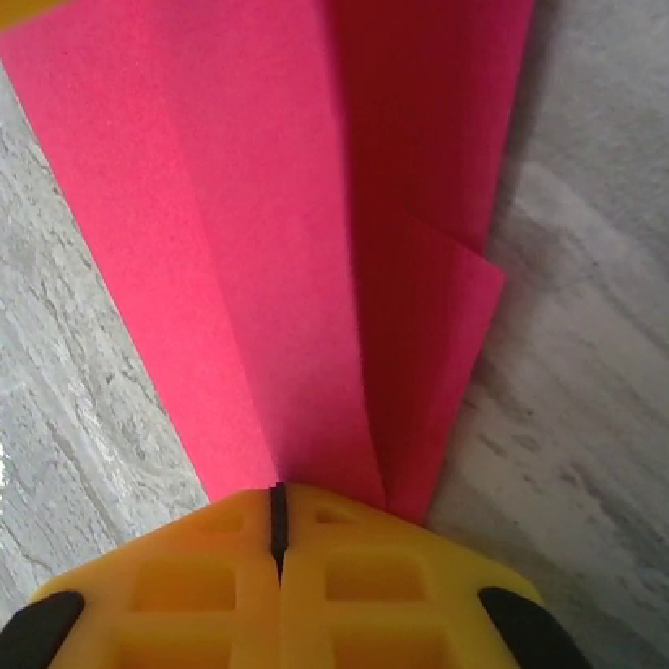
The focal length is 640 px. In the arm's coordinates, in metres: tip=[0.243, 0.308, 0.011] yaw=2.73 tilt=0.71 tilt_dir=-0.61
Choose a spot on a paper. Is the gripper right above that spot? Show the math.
Paper: pixel (289, 215)
Going straight down, the gripper lands at: (293, 511)
Offset right in the image ≈ 0.004 m
Offset up in the image ≈ 0.046 m
Image right, in the arm's axes = (cos(yaw), sin(yaw)) = (cos(2.73), sin(2.73)) = (-0.916, 0.400)
Image up, in the arm's axes = (-sin(yaw), cos(yaw)) = (-0.400, -0.916)
Move = offset right × image right + offset up × image up = 0.004 × (-0.916, 0.400) + 0.046 × (-0.400, -0.916) = (-0.022, -0.041) m
Target = tip + move = (0.243, 0.308) + (-0.022, -0.041) = (0.221, 0.267) m
Distance to move = √((-0.022)² + (-0.041)²) = 0.047 m
Lined up (within 0.02 m)? 0.047 ≥ 0.02, so no
